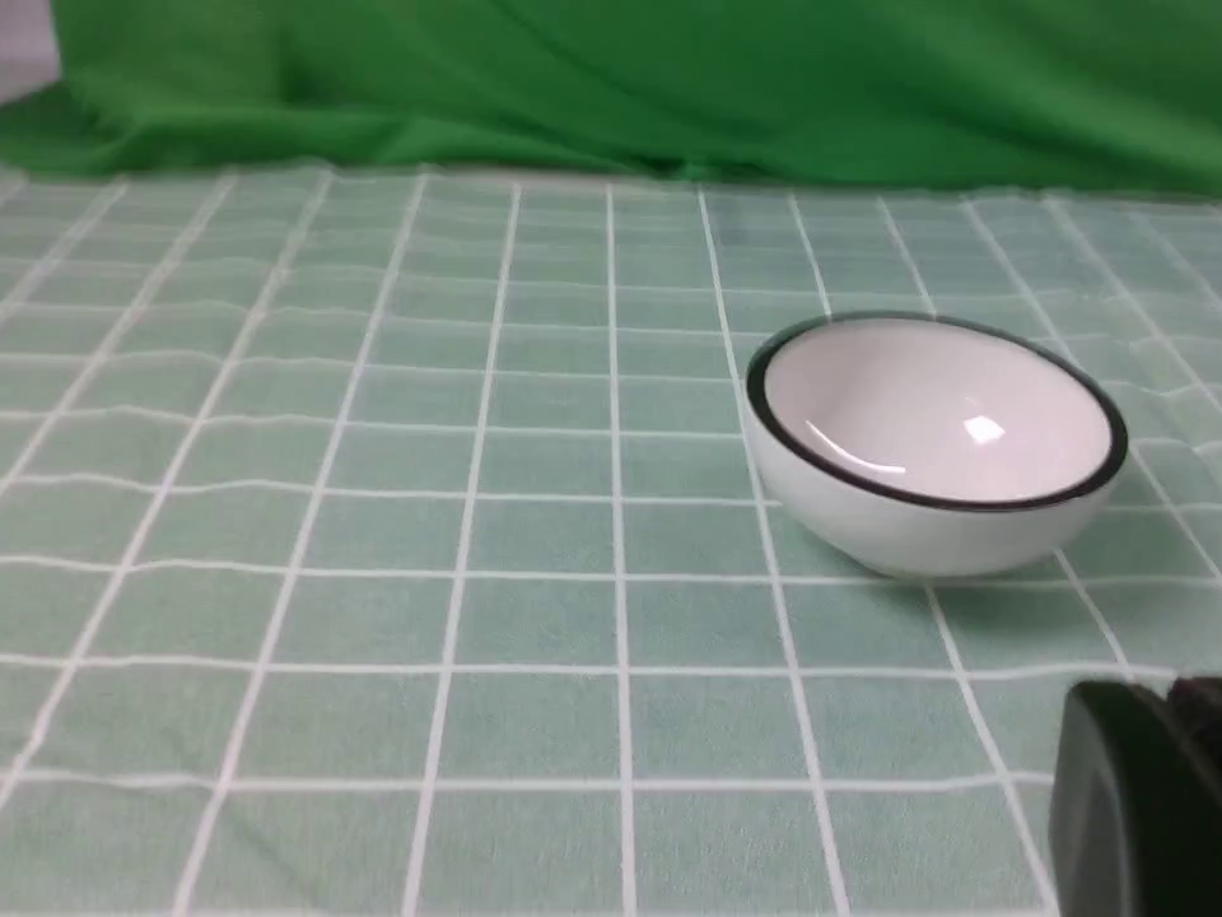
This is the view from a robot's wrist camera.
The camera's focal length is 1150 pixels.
How far should the jaws open to grab the bowl located at (x=936, y=441)?
A) 2 inches
B) 4 inches
Answer: B
Find the distance between the bowl located at (x=936, y=441) and the camera.
A) 15 inches
B) 4 inches
C) 7 inches
D) 2 inches
Answer: A
